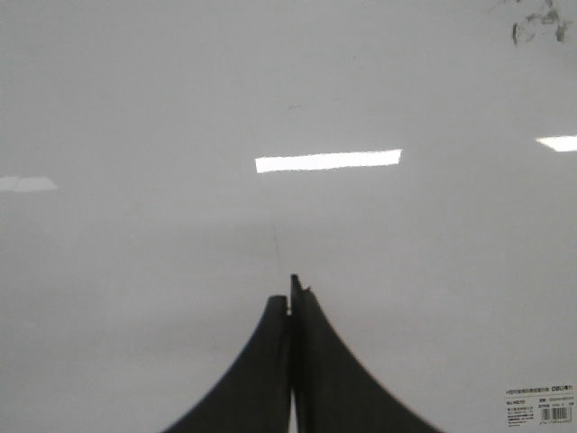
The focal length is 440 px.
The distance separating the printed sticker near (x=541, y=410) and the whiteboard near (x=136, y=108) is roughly 35.8 cm.
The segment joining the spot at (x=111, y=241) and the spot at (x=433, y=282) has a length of 23.3 cm.
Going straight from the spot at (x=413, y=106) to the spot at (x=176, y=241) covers 19.4 cm.
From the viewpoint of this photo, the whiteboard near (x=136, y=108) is 32.0 cm away.
